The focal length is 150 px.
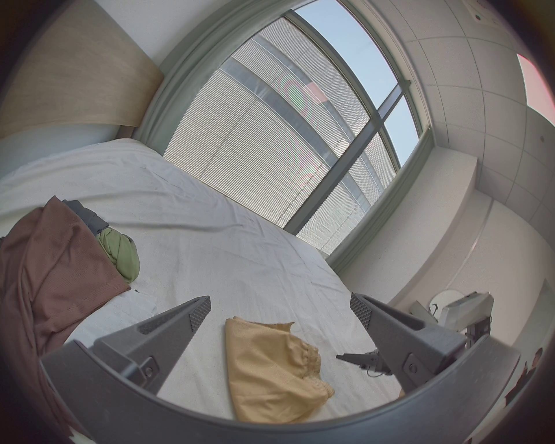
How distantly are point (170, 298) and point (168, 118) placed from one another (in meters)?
1.064

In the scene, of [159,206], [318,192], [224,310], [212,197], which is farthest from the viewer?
[318,192]

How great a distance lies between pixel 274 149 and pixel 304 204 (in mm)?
636

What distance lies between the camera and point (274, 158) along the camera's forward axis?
1238 millimetres

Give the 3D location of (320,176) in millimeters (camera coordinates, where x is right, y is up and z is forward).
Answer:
(441, 475, 1481)

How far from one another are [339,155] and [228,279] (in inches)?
61.59

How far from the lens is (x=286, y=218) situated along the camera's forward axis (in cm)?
158.1

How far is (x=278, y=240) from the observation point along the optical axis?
1.077 meters

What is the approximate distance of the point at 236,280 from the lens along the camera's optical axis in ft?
1.484

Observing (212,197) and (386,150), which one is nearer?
(212,197)

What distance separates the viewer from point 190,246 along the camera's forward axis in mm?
429

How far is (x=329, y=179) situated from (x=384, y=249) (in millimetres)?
1237

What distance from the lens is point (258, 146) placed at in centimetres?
114.0

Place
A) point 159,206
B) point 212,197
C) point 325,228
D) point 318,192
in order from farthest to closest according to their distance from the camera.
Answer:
point 325,228
point 318,192
point 212,197
point 159,206

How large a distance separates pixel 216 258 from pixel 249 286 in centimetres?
14.2

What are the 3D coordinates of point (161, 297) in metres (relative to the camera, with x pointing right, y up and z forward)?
(-0.245, -0.157, 0.247)

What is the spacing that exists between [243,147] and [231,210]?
1.815ft

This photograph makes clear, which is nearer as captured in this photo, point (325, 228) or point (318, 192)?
point (318, 192)

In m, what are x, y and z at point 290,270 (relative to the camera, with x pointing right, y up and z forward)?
(0.069, -0.255, 0.774)

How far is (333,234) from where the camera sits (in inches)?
69.80

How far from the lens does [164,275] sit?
0.950 ft

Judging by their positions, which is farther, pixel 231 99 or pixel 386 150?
pixel 386 150

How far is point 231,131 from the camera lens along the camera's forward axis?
1016mm
